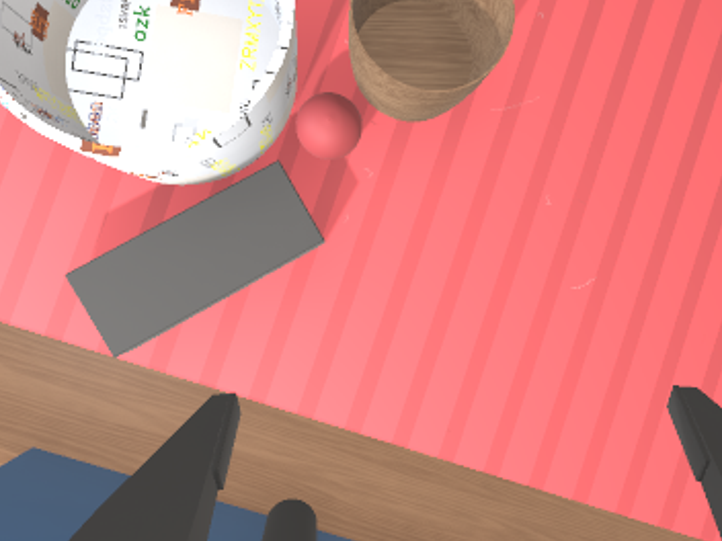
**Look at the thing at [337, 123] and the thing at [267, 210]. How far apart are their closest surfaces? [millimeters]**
15

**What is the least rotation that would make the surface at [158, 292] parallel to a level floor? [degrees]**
0

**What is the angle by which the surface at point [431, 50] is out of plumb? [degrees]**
90

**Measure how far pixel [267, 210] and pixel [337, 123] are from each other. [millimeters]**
55

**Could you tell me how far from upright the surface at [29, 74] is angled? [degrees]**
1

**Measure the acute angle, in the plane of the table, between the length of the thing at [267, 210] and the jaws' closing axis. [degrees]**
29

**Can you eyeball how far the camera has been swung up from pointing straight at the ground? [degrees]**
3

